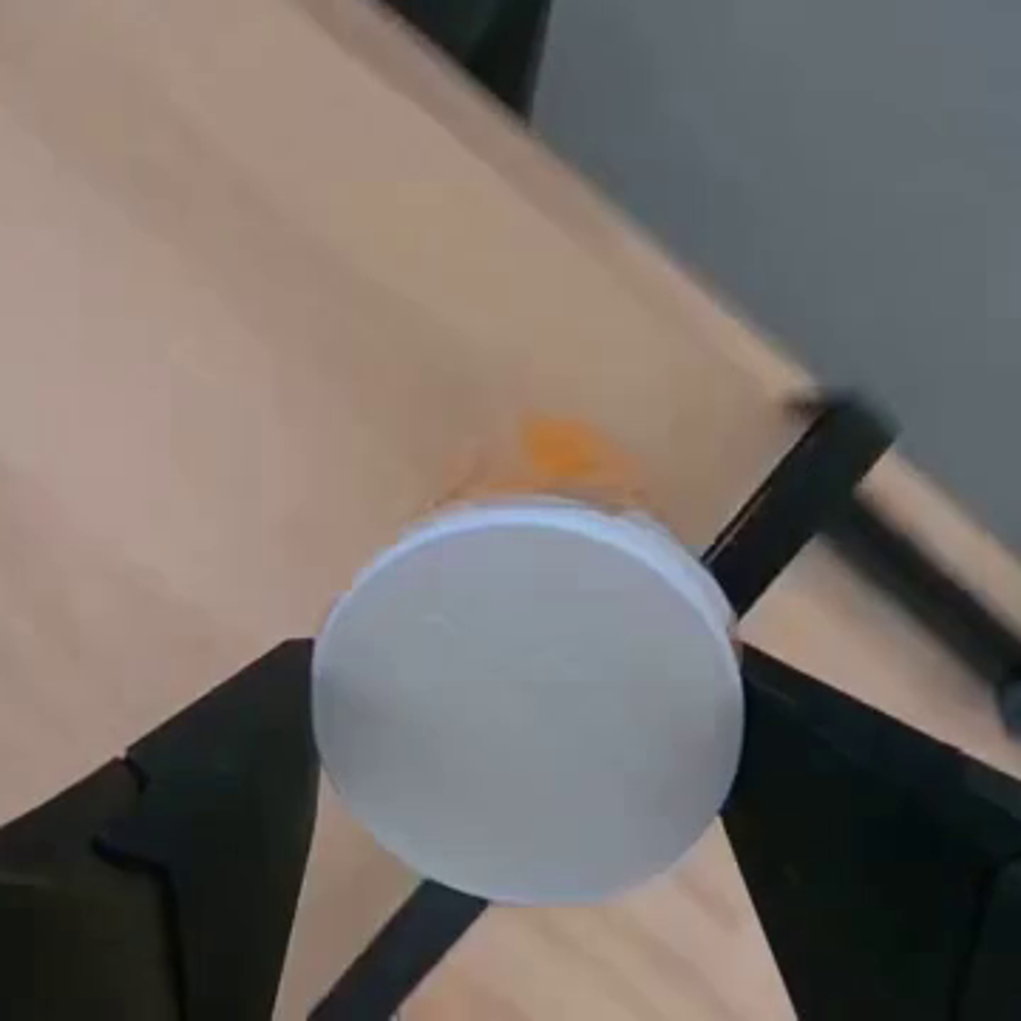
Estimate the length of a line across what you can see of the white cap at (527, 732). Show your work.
Actual size ≈ 4.3 cm
Edge pixels: (527, 500), (527, 900)
Size in the image = 900 - 500 = 400 px
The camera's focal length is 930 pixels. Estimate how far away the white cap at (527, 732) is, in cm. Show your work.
Depth = focal length × actual size / size in the image = 930 × 4.3 / 400 = 10.0 cm
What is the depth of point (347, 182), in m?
0.198
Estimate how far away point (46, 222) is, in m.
0.201
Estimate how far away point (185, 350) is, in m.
0.202
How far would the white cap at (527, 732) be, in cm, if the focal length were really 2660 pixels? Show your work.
Depth = focal length × actual size / size in the image = 2660 × 4.3 / 400 = 28.6 cm
